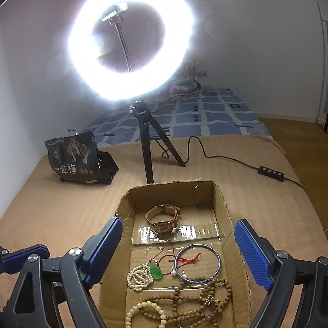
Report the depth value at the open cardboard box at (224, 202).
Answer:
Around 0.234 m.
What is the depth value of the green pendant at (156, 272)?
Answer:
Maybe 0.208 m.
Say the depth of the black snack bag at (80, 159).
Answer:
0.411 m from the camera.
